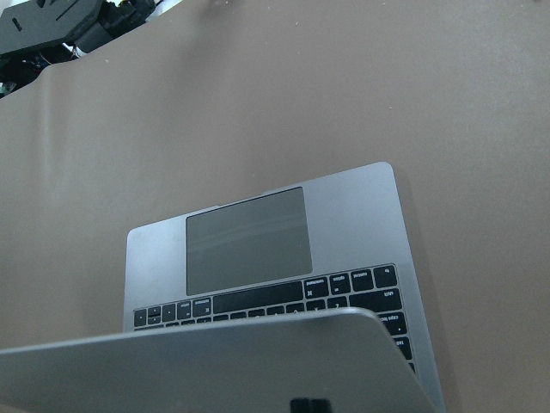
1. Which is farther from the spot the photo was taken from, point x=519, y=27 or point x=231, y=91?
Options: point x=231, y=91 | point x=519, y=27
point x=231, y=91
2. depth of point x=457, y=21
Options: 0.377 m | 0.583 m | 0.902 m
0.377 m
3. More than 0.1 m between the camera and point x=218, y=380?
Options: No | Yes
Yes
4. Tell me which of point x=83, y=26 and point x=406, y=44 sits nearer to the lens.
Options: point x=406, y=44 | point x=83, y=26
point x=406, y=44
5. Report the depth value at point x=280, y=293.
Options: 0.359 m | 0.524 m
0.359 m
